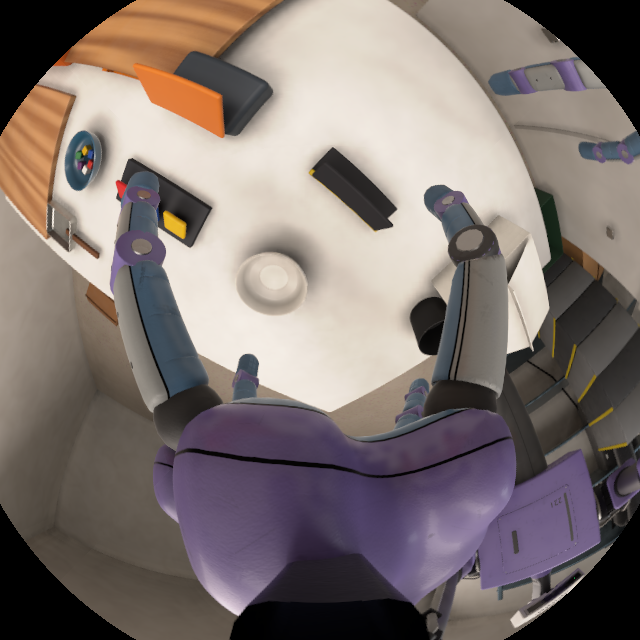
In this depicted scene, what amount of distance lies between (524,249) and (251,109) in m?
0.387

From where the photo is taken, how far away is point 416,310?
1.227ft

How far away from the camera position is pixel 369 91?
165 mm

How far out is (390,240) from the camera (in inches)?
12.03

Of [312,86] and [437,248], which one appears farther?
[437,248]

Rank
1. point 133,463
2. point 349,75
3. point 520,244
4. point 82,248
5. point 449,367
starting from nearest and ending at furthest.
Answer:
point 449,367
point 349,75
point 520,244
point 82,248
point 133,463

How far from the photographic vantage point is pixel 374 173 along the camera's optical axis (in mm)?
242

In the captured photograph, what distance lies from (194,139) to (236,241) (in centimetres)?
17.2

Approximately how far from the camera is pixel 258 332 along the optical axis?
42.7 centimetres

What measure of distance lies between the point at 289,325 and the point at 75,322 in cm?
269.6

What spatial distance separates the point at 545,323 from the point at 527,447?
1.241 meters

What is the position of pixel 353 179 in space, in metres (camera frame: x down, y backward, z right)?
(-0.176, -0.239, 0.042)

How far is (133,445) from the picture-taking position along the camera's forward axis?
2.439 m

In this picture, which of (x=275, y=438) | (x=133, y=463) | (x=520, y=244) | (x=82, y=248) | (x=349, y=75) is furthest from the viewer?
(x=133, y=463)

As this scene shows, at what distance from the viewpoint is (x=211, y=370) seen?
176.1 cm

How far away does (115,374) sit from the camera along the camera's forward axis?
1.983 meters

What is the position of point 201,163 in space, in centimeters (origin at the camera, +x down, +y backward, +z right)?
(-21.4, -22.1, -16.2)

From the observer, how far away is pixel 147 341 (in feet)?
0.158

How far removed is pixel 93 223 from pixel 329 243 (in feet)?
1.534

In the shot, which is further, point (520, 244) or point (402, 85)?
point (520, 244)

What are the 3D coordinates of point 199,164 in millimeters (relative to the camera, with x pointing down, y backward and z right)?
(-213, -221, -165)

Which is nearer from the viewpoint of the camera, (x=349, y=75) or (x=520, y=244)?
(x=349, y=75)

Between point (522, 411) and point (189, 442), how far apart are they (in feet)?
2.595
